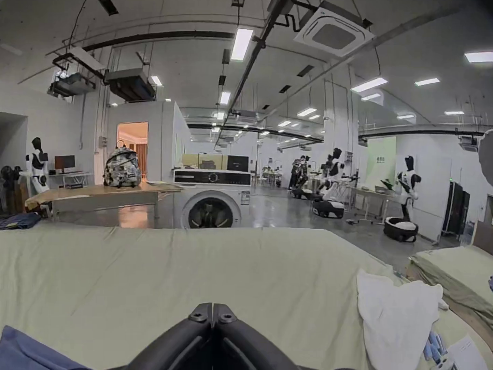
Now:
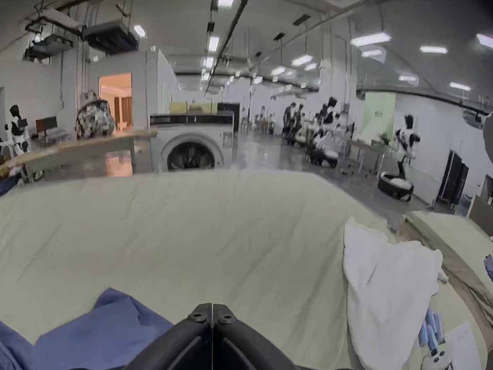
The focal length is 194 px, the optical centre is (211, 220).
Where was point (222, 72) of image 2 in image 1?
[232, 125]
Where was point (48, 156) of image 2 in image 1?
[76, 199]
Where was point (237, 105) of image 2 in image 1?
[245, 158]
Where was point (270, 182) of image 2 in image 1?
[289, 240]
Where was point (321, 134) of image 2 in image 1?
[327, 186]
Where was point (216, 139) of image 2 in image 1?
[235, 197]
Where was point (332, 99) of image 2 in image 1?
[336, 150]
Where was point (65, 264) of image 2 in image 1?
[118, 309]
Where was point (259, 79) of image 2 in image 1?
[266, 132]
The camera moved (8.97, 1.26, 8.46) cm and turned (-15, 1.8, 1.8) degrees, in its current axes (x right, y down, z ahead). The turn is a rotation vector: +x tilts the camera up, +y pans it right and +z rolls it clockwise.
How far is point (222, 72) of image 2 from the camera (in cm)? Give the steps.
Match in image 1: (232, 125)
Lens distortion: too large to triangulate
Estimated depth ≈ 609.9 cm
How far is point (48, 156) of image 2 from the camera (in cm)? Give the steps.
Match in image 1: (76, 199)
Lens distortion: too large to triangulate
Estimated depth ≈ 75.6 cm
